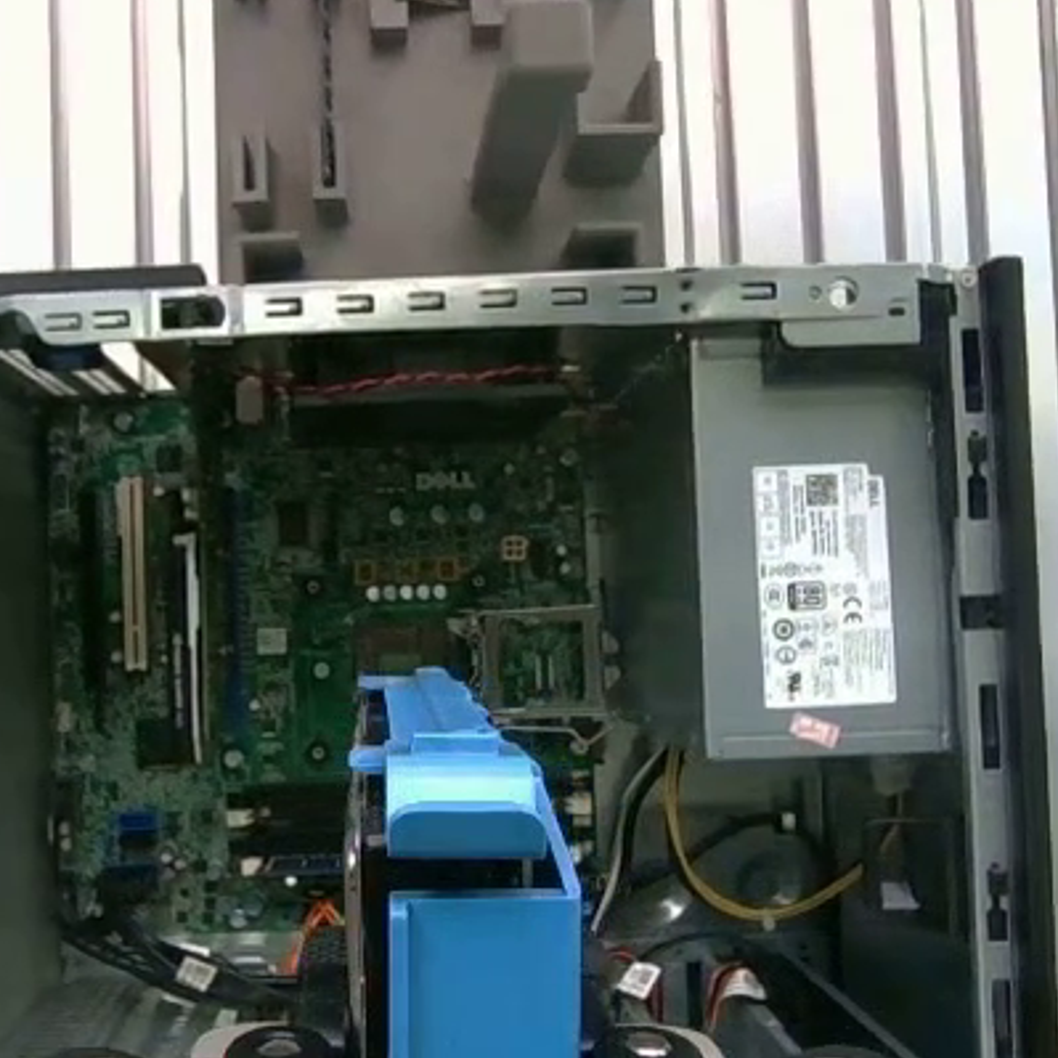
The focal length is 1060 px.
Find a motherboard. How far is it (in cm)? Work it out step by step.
Location: (250, 560)
Edges: (56, 658), (610, 649)
Size in the image = √((610 − 56)² + (658 − 649)²) = 554 px
Real size ≈ 24.7 cm
Distance from the camera = focal length × real size ÷ size in the image = 1060 × 24.7 ÷ 554 = 47.3 cm
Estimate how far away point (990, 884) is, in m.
0.32
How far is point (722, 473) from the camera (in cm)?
33.9
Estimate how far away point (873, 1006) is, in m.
0.42
